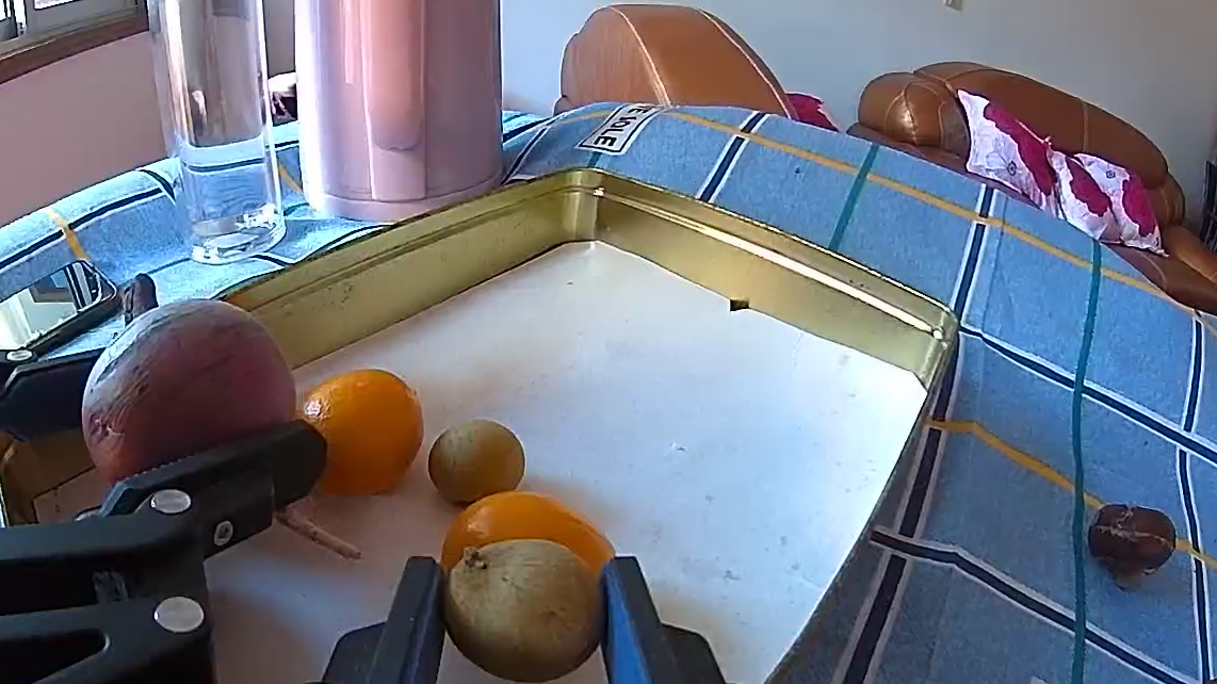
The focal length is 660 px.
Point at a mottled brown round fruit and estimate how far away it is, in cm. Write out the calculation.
Pixel: (475, 460)
Endpoints: (430, 476), (520, 445)
Apparent size = √((520 - 430)² + (476 - 445)²) = 95 px
Real size ≈ 2.7 cm
Depth = focal length × real size / apparent size = 660 × 2.7 / 95 = 18.8 cm
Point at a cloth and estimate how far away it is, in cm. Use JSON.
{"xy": [996, 599], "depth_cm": 16.3}
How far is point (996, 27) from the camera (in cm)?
186.6
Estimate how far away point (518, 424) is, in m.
0.223
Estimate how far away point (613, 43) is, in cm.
133.1
